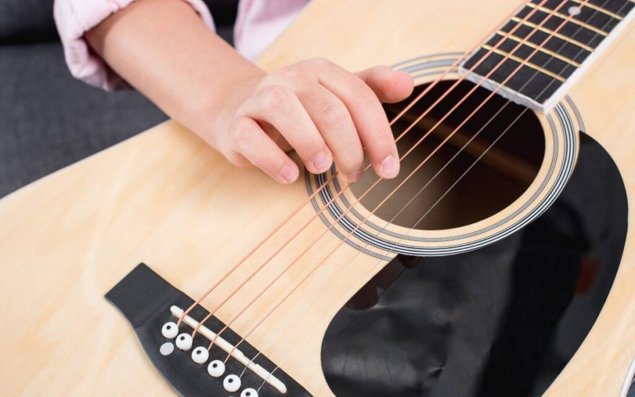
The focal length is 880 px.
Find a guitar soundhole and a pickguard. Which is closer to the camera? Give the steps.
Guitar soundhole: pixel (479, 179), depth: about 43.9 cm
Pickguard: pixel (487, 304), depth: about 38.6 cm
Compare the depths: 38.6 < 43.9
Answer: pickguard
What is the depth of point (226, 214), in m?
0.423
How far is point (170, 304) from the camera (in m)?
0.390
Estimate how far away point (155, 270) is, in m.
0.403
